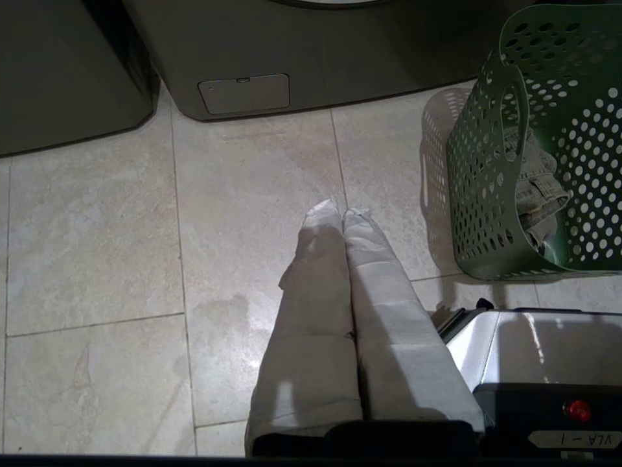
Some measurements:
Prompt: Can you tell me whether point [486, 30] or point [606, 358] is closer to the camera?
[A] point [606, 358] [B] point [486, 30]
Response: [A] point [606, 358]

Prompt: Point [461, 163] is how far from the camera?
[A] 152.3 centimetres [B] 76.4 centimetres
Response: [B] 76.4 centimetres

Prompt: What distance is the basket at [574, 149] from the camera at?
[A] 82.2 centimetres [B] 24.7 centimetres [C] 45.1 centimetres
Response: [A] 82.2 centimetres

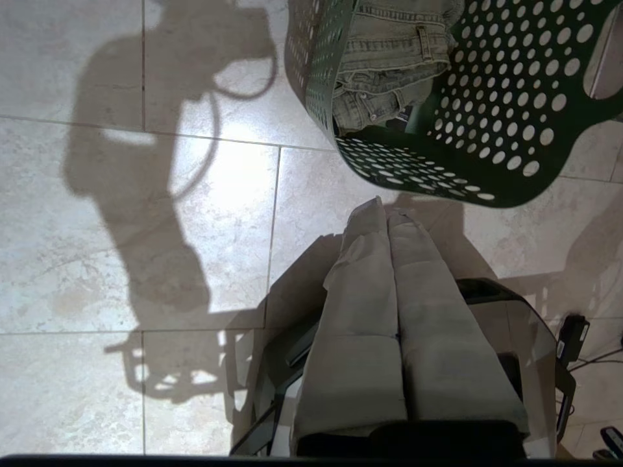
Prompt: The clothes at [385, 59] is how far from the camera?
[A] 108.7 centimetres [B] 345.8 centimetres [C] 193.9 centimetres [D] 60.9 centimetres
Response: [D] 60.9 centimetres

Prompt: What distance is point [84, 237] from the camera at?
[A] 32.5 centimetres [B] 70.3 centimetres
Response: [B] 70.3 centimetres

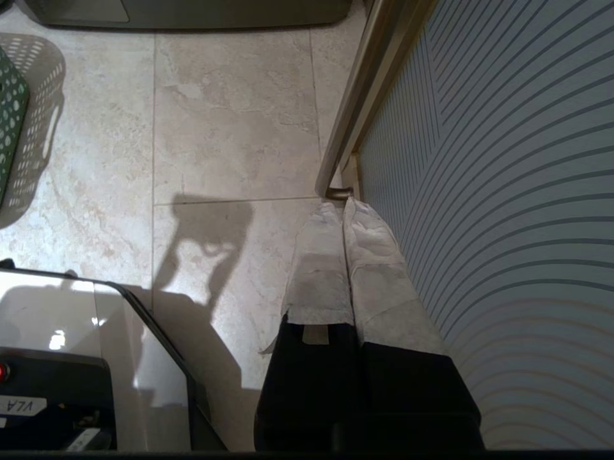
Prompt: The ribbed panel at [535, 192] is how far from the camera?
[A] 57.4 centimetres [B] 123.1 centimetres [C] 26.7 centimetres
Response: [C] 26.7 centimetres

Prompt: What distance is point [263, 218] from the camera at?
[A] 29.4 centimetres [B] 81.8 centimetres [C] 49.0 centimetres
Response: [B] 81.8 centimetres

